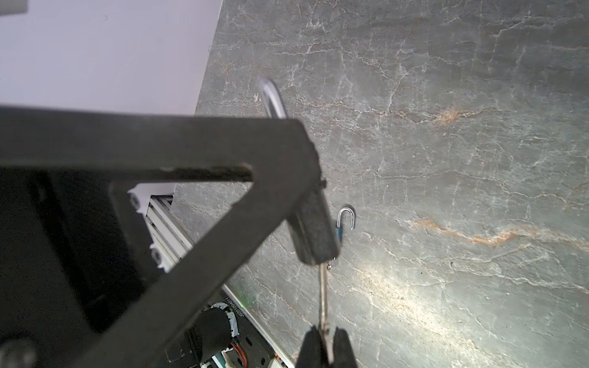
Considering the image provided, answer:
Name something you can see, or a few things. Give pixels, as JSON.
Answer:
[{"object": "padlock", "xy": [339, 232]}, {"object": "key", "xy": [324, 290]}]

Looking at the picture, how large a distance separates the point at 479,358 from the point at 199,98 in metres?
0.54

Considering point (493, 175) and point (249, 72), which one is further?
point (249, 72)

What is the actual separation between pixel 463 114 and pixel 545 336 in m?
0.19

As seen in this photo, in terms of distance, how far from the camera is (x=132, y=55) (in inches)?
18.50

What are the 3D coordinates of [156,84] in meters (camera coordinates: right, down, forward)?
(-0.237, -0.161, 0.507)

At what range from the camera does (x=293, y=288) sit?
1.206ft

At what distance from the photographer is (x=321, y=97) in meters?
0.34

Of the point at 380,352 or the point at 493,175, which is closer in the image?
the point at 493,175

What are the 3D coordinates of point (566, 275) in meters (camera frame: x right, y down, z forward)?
(0.214, 0.068, 0.189)

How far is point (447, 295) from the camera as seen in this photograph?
0.800 feet

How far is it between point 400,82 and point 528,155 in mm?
134

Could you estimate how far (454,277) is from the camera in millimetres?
240

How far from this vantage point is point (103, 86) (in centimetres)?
46.6

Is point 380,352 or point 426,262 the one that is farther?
point 380,352

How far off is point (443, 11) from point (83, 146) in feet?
1.02

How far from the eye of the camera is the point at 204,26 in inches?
20.09

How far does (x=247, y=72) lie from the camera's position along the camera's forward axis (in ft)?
1.43
